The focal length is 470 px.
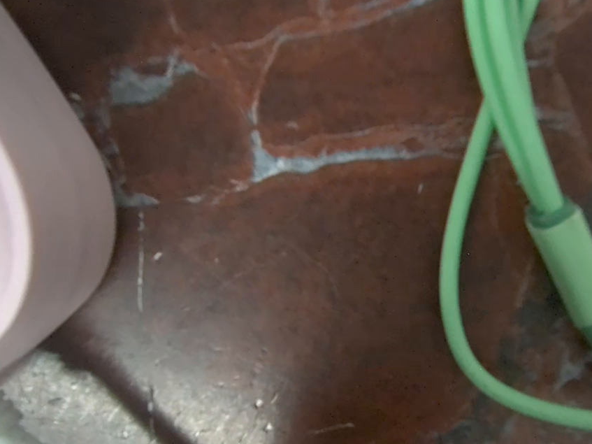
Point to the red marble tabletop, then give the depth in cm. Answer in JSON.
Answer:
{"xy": [348, 243], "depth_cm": 9.9}

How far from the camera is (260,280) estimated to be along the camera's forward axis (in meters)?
0.103

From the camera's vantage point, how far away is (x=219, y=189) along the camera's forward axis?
0.336 feet

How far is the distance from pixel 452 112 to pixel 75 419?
4.22 inches

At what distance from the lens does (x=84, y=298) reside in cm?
10.4

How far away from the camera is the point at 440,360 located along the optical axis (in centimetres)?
9.8

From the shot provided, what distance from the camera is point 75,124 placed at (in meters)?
0.099

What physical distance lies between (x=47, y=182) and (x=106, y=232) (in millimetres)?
19

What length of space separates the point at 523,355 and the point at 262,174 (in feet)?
0.218

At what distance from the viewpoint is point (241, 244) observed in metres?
0.103

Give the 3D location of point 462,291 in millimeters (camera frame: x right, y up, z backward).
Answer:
(35, -14, -96)

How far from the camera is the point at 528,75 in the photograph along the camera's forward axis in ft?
0.296

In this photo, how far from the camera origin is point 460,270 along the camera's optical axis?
0.313 feet

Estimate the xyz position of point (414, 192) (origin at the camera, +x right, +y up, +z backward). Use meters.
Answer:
(0.024, 0.005, -0.096)

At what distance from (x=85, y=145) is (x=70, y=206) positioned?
1.5 cm
